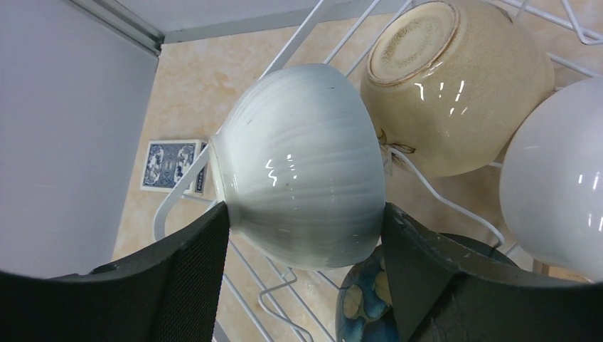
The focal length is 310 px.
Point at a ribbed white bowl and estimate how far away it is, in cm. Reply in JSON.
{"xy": [301, 179], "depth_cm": 13.0}
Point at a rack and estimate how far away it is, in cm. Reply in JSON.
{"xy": [313, 24], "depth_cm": 20.9}
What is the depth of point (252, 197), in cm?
13.5
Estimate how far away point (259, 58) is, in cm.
36.7
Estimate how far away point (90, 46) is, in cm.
41.4
